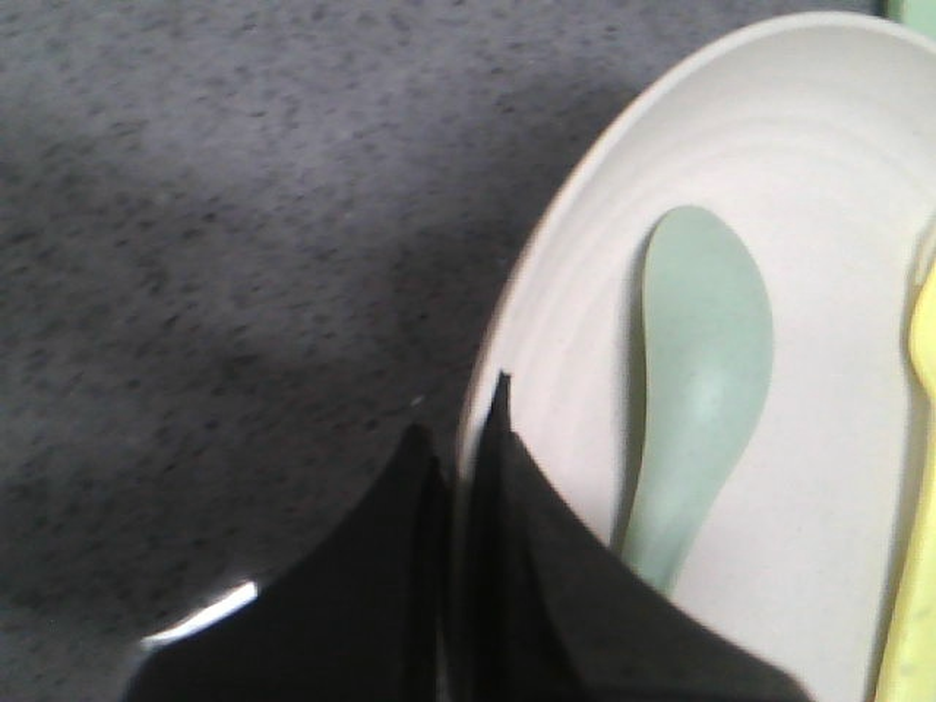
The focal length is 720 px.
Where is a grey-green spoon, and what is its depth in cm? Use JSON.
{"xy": [707, 306], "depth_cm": 18.7}
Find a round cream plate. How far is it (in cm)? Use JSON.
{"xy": [794, 127], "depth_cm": 18.9}
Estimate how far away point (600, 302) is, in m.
0.17
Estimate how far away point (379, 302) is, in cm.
20.0
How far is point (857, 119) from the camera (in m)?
0.19
